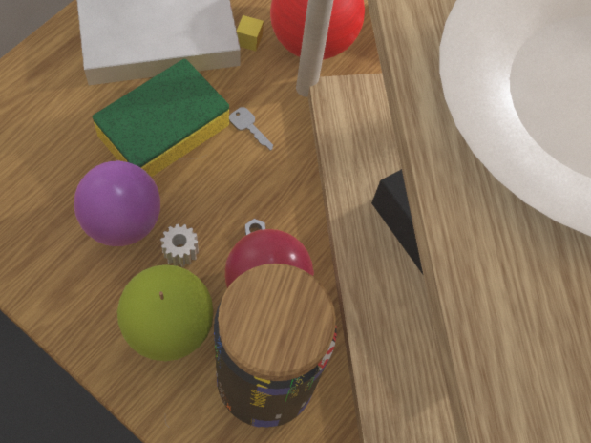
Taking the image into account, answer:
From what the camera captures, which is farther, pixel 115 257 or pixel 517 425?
pixel 115 257

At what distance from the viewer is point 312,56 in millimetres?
617

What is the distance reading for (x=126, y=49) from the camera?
64.6 cm

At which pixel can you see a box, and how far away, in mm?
(155, 29), 658 mm

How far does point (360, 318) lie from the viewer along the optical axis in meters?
0.57

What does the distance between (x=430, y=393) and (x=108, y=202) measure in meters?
0.27

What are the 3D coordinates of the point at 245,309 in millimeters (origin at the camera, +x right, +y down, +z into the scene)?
(-28, 50, 420)

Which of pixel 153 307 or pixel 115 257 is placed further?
pixel 115 257

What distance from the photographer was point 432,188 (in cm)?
35.8

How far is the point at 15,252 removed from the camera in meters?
0.58

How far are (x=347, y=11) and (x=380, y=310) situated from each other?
0.25 m

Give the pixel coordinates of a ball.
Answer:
[116, 203]

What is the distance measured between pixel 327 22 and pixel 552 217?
306 millimetres

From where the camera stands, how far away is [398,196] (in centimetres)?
56.8

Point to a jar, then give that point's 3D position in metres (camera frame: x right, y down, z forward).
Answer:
(272, 343), at (-0.013, 0.068, 0.413)

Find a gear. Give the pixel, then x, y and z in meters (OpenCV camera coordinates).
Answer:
(179, 239), at (-0.092, 0.014, 0.588)

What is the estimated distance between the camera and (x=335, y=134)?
25.03 inches

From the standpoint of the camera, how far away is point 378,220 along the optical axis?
604mm

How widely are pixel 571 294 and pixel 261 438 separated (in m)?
0.28

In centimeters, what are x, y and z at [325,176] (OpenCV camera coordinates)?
(2.4, -3.8, 61.7)
